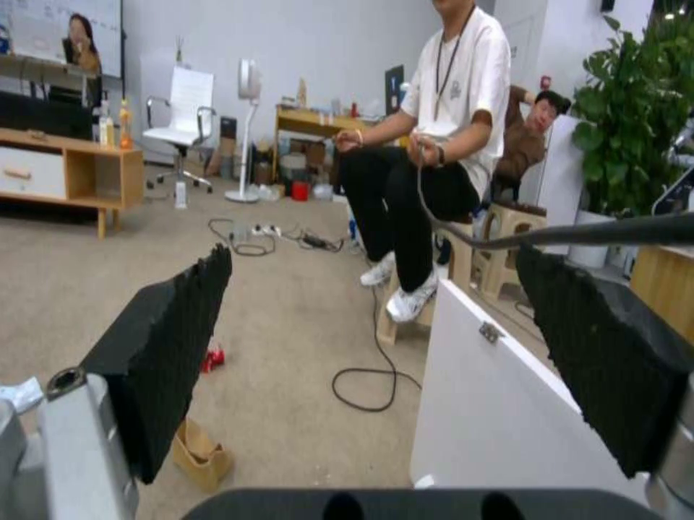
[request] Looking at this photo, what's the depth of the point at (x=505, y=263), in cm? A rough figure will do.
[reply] approximately 220 centimetres
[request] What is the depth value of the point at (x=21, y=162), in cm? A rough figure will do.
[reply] approximately 187 centimetres
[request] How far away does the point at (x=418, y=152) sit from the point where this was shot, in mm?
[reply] approximately 1156 millimetres
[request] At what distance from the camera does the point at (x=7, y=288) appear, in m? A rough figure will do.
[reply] approximately 1.39 metres
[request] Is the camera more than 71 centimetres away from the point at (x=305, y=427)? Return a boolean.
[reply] true
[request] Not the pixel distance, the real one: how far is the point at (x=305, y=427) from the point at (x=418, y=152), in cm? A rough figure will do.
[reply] approximately 74 centimetres
